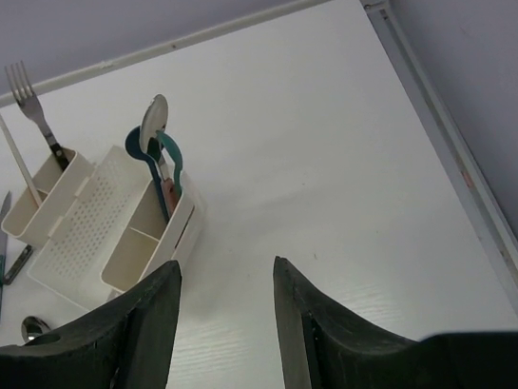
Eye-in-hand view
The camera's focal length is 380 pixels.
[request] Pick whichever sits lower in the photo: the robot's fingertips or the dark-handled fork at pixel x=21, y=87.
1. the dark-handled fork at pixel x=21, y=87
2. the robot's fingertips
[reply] 2
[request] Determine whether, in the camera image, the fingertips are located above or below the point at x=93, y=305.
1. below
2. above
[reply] 2
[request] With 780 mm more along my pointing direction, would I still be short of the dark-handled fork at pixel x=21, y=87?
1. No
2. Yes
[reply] 1
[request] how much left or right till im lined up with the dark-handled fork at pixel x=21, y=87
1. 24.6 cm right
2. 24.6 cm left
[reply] 2
